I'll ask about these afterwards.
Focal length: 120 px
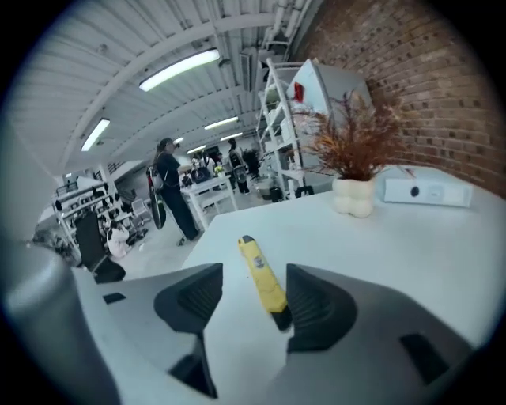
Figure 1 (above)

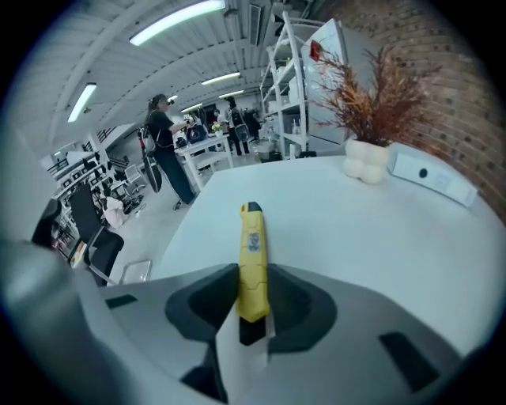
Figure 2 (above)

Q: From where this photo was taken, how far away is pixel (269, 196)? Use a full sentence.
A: In this image, the depth of pixel (269, 196) is roughly 0.225 meters.
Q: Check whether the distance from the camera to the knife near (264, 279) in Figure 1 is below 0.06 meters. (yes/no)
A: No.
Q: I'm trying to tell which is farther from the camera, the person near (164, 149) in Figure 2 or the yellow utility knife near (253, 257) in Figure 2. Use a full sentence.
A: From the camera's viewpoint, the farther of the person near (164, 149) in Figure 2 and the yellow utility knife near (253, 257) in Figure 2 is the person.
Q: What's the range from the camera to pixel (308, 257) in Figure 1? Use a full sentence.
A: From where the picture was taken, pixel (308, 257) in Figure 1 is about 0.172 meters away.
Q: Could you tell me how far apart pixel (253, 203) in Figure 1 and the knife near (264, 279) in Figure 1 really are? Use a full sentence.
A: The straight-line distance between pixel (253, 203) in Figure 1 and the knife near (264, 279) in Figure 1 is 2.504 meters.
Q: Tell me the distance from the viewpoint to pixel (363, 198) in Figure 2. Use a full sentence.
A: Pixel (363, 198) in Figure 2 appears at a camera distance of 0.169 meters.
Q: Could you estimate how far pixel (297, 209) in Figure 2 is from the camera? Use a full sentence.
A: The estimated depth of pixel (297, 209) in Figure 2 from the camera is 0.182 meters.
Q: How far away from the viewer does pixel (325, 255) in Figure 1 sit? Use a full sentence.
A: Pixel (325, 255) in Figure 1 sits 0.165 meters from the camera.
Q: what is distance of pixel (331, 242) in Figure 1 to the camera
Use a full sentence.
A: Pixel (331, 242) in Figure 1 appears at a camera distance of 0.183 meters.
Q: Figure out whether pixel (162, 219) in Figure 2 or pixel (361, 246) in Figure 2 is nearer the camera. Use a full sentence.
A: Comparing pixel (361, 246) in Figure 2 with pixel (162, 219) in Figure 2, the nearer to the camera is pixel (361, 246) in Figure 2.
